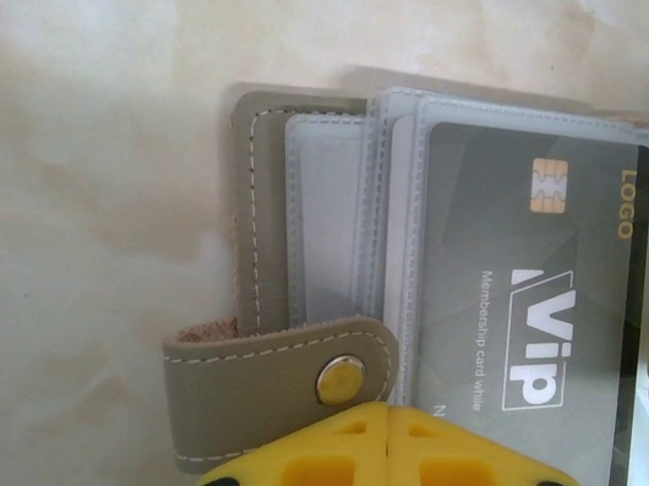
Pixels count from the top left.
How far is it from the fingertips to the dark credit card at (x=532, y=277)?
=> 4.2 centimetres
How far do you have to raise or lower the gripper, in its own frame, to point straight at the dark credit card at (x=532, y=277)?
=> 2.4 centimetres up
